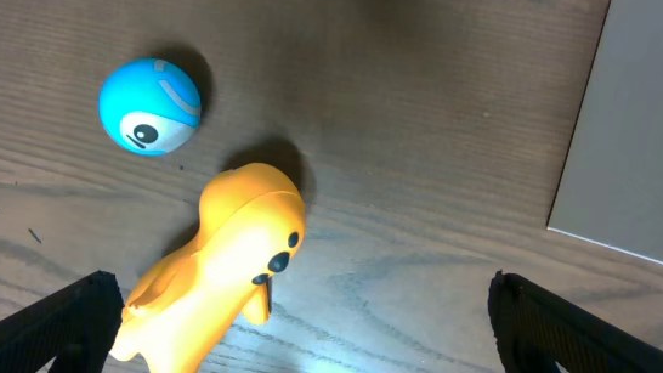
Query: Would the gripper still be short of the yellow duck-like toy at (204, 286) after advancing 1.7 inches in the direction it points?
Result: yes
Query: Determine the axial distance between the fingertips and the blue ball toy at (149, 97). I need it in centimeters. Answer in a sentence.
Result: The forward distance from the fingertips along the approach axis to the blue ball toy at (149, 97) is 13.9 centimeters.
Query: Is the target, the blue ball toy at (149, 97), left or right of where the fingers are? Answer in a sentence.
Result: To grasp the blue ball toy at (149, 97), the jaws have to slide left.
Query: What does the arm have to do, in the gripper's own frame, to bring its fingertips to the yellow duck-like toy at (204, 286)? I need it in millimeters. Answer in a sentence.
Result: Measured from the fingertips in the gripper's frame, the yellow duck-like toy at (204, 286) lies 51 millimeters left, 83 millimeters down and 87 millimeters forward.
